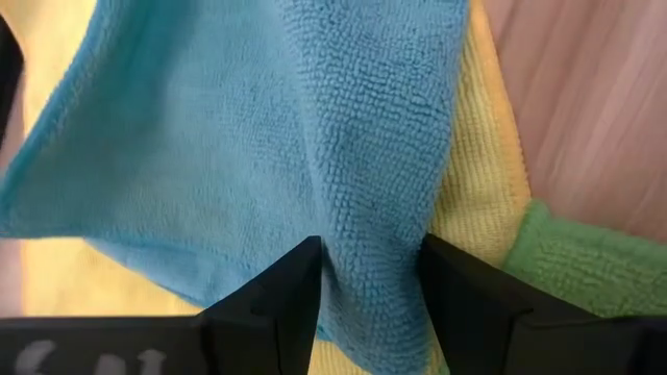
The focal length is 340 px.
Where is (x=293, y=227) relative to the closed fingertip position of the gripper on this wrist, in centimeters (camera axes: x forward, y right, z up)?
(1.6, -2.6, 0.6)

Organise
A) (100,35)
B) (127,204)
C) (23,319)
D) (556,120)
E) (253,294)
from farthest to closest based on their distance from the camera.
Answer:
(127,204)
(100,35)
(556,120)
(253,294)
(23,319)

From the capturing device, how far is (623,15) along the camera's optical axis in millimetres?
91

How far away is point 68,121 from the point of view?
13.5 cm

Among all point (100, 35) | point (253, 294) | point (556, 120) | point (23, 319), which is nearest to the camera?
point (23, 319)

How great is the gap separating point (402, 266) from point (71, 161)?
0.14 m

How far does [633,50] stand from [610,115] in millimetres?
18

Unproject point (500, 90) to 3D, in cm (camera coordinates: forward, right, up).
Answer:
(10.1, 5.0, 3.1)

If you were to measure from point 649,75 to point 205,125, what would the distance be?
151 millimetres

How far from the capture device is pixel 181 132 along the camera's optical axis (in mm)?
152

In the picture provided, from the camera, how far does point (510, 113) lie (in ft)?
0.33

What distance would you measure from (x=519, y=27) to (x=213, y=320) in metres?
0.12

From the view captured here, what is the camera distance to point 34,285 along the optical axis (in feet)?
0.73

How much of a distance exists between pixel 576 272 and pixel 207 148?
0.454ft

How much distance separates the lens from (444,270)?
83 millimetres

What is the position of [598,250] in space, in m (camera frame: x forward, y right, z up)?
(0.086, 0.068, -0.015)

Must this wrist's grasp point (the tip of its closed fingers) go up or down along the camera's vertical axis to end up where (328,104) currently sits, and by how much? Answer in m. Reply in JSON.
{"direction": "up", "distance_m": 0.045}

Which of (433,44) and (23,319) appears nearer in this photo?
(23,319)

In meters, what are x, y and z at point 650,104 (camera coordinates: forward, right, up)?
(0.087, 0.082, 0.023)

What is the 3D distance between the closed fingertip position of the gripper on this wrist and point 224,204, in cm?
6.7

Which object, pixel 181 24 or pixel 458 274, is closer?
pixel 458 274

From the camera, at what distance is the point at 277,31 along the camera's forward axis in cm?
13.3

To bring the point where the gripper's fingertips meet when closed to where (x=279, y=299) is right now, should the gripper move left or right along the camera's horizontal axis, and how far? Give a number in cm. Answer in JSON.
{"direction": "left", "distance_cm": 2.1}

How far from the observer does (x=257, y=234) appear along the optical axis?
134 mm

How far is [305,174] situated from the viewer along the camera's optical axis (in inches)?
4.86

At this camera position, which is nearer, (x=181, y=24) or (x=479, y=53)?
(x=479, y=53)

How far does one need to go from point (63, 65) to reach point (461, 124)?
0.850 ft
